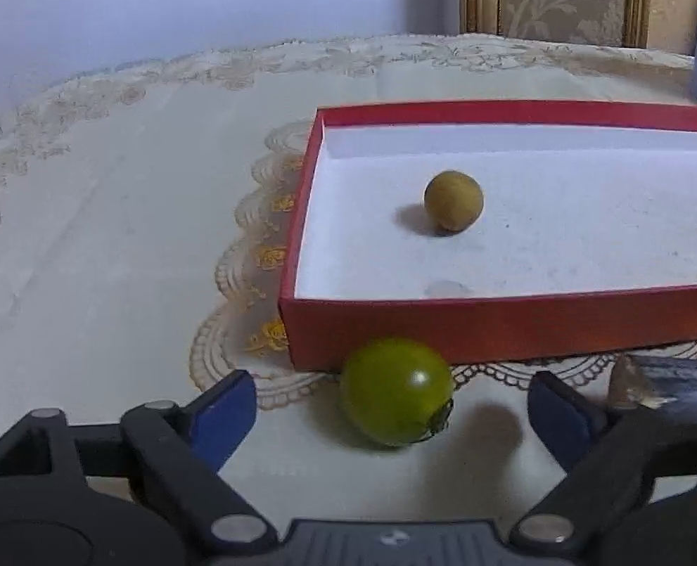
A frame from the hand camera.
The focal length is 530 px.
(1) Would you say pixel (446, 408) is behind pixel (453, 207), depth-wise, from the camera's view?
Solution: No.
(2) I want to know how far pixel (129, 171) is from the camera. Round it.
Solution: Approx. 35 cm.
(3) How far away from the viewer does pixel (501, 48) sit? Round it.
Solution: Approx. 56 cm.
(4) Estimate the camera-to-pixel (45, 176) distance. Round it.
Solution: Approx. 36 cm.
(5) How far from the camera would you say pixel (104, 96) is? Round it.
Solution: Approx. 51 cm.
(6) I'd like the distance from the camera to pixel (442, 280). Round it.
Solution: Approx. 22 cm.
